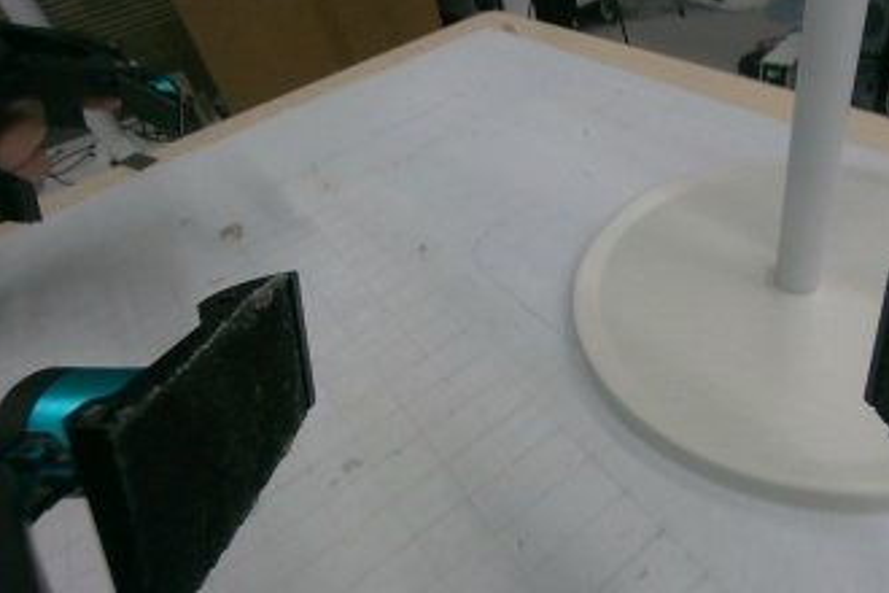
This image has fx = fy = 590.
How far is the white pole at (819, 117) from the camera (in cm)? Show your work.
True size ≈ 1.9 cm
Endpoints: (792, 113), (848, 122)
Size in pixels = √((848 − 792)² + (122 − 113)²) = 57 px
Depth = focal length × true size ÷ size in pixels = 590 × 1.9 ÷ 57 = 19.7 cm
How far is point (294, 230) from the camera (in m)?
0.402
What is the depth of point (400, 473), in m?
0.244
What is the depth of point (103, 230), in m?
0.452
